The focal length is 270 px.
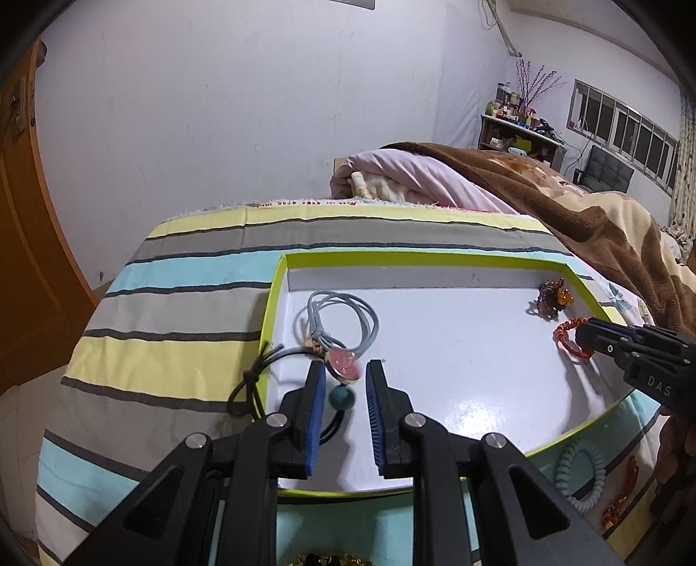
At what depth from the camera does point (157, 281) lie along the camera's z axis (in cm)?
20.6

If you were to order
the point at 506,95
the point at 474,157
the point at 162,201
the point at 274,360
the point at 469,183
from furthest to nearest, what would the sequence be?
the point at 506,95, the point at 162,201, the point at 474,157, the point at 469,183, the point at 274,360

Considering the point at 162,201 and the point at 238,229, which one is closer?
the point at 238,229

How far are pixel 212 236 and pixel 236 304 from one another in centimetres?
12.0

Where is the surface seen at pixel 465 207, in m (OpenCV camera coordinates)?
(0.232, -0.175, 0.453)

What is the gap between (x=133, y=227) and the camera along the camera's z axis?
840mm

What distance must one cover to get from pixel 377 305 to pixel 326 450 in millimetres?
109

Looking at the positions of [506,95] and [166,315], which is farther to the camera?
[506,95]

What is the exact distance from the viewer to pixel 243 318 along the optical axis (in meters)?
0.182

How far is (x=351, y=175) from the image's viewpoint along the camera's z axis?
60.2 centimetres

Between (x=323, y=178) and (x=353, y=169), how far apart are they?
76.5cm

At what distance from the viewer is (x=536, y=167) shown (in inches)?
36.83

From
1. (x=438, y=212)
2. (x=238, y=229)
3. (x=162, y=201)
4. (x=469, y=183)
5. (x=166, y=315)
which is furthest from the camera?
(x=162, y=201)

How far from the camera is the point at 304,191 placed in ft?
4.140

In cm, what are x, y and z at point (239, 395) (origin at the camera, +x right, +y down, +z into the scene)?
(-6.1, 5.5, 13.9)

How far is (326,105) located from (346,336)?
4.133 feet

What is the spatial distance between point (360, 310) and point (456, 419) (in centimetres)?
9.7

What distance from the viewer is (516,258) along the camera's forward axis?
0.203 meters

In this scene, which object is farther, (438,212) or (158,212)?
(158,212)

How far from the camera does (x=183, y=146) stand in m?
0.786

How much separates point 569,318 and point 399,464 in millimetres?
247

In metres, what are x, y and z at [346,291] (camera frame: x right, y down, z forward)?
(0.001, -0.006, 0.204)

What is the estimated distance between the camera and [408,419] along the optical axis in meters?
0.073
